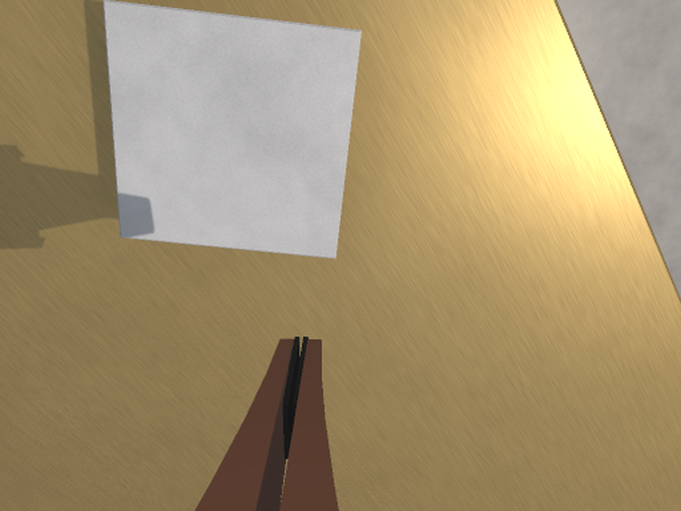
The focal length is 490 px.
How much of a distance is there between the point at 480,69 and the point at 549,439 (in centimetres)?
23.2

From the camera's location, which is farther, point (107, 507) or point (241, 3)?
point (107, 507)

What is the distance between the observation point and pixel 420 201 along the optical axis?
0.825 ft

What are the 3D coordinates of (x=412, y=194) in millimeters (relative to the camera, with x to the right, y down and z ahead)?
(37, -31, 250)

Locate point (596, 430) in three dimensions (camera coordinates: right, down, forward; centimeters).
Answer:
(16.2, 11.1, 31.0)

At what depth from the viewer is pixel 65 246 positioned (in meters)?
0.26

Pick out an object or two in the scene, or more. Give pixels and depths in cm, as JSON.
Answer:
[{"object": "box", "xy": [229, 128], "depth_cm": 20.9}]

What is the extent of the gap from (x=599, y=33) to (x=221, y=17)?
947 millimetres

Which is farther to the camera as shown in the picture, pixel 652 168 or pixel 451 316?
pixel 652 168

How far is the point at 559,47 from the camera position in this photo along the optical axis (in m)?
0.22

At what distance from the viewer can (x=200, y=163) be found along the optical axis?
0.704ft

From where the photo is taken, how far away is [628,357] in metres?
0.29

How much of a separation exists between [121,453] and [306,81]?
0.26 m

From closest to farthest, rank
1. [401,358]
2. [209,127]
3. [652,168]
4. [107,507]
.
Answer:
[209,127]
[401,358]
[107,507]
[652,168]

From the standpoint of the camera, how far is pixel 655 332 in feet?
0.93

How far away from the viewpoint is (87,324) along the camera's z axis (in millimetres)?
280

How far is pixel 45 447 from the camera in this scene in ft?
1.04

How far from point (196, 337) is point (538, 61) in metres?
0.23
